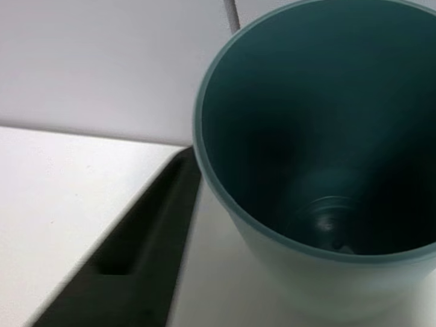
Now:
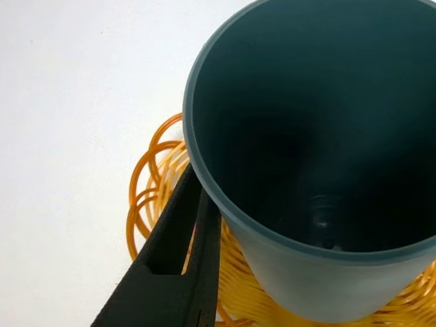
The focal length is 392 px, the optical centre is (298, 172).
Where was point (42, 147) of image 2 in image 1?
out of view
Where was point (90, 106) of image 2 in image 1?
out of view
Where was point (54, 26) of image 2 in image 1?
out of view
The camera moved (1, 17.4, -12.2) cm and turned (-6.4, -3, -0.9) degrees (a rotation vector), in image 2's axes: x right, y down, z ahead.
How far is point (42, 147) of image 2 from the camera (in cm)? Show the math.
In image 1: out of view, so can't triangulate
Depth by eye: about 26.6 cm
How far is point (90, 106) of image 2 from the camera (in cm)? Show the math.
In image 1: out of view, so can't triangulate
Depth by eye: about 27.6 cm
